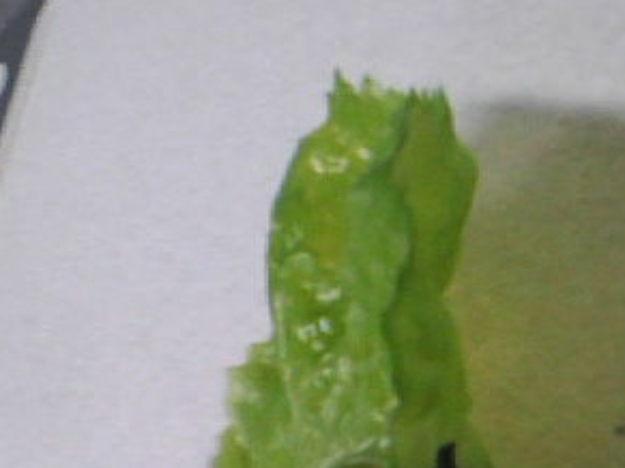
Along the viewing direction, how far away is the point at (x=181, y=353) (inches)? Around 9.5 in.
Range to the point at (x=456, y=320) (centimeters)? Around 18.5 cm.
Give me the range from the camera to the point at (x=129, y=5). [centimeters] Around 30.8 cm.
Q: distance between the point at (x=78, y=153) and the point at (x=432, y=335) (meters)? Around 0.199 m.
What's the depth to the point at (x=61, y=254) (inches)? Around 11.5 in.
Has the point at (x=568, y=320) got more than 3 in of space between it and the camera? Yep.
